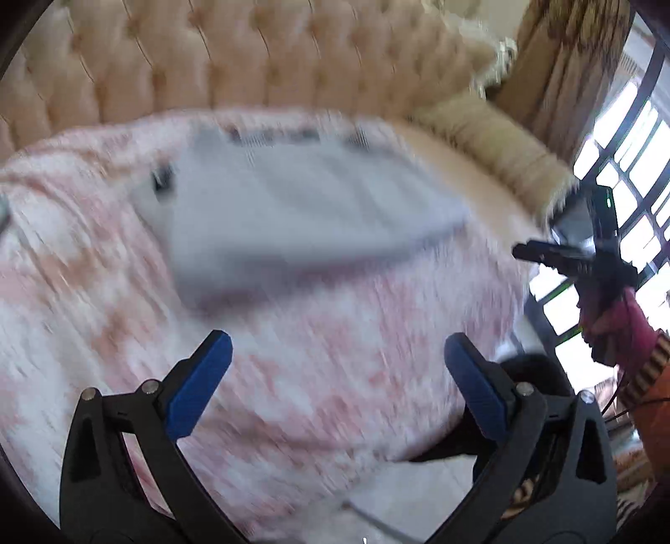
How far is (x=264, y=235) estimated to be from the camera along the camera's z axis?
18.7 cm

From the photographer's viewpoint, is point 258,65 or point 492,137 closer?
point 258,65

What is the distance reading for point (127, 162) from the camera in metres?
0.244

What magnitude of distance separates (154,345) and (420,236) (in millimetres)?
254

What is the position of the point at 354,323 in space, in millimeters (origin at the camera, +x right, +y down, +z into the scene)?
(12, 38, 175)

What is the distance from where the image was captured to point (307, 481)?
11.2 cm

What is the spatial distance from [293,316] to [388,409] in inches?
3.45

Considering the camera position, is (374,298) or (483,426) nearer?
(483,426)

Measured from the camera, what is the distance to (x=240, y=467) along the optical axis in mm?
108

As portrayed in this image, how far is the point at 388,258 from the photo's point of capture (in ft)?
0.747

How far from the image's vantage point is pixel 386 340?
0.578 ft

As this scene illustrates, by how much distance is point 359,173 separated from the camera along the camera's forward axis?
0.285 meters

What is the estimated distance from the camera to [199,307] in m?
0.153

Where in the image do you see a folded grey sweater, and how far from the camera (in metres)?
(301, 214), 0.213 metres

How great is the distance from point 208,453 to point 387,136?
636 millimetres

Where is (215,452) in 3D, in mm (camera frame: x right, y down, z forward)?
(-70, 106, 108)

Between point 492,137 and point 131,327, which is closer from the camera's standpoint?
point 131,327

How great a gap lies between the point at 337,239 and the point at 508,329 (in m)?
0.253
